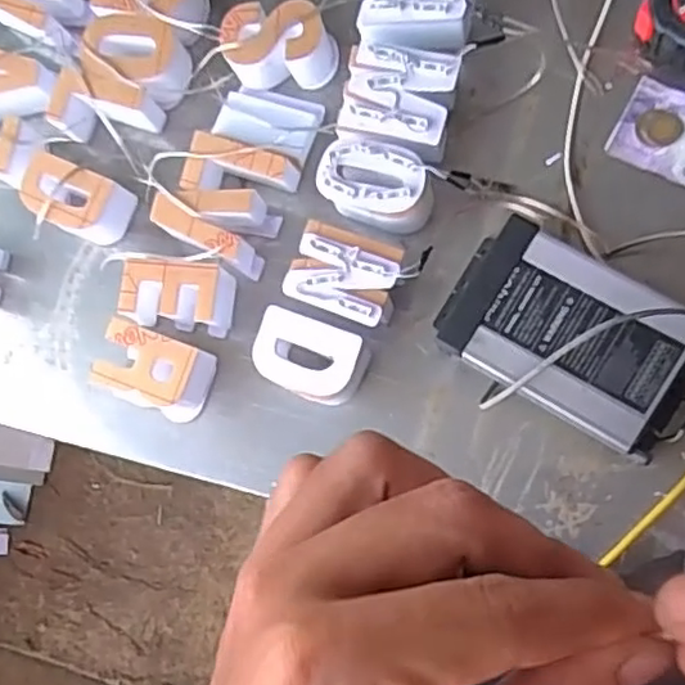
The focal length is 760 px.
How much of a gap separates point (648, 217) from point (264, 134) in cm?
31.7

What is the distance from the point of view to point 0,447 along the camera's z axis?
1515 millimetres

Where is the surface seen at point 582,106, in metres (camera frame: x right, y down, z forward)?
(0.195, -0.189, 0.638)

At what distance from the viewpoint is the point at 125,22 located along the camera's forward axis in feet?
2.28

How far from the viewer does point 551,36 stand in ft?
2.09

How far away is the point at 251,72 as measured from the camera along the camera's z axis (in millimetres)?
693

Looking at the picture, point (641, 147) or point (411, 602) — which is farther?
point (641, 147)

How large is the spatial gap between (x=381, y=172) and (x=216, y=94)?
189mm

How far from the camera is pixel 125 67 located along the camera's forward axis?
0.68 metres

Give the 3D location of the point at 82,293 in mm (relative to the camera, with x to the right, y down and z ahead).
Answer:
(-241, -44, 720)

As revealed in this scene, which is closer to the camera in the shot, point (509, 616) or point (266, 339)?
point (509, 616)

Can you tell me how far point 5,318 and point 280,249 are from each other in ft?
0.91

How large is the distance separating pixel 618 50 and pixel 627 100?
4.1 centimetres

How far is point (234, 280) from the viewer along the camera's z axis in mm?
668

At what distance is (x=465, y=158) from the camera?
0.65 meters

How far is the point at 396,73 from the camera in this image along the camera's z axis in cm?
62.6

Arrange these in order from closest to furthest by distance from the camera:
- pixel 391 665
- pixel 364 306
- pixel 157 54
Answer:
pixel 391 665 < pixel 364 306 < pixel 157 54

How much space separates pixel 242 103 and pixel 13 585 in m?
1.28

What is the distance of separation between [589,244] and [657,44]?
6.62 inches

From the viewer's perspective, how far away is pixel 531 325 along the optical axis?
56.3cm

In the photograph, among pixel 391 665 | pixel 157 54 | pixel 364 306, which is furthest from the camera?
pixel 157 54

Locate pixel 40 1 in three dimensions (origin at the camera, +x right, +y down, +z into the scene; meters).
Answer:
(-0.270, -0.302, 0.724)
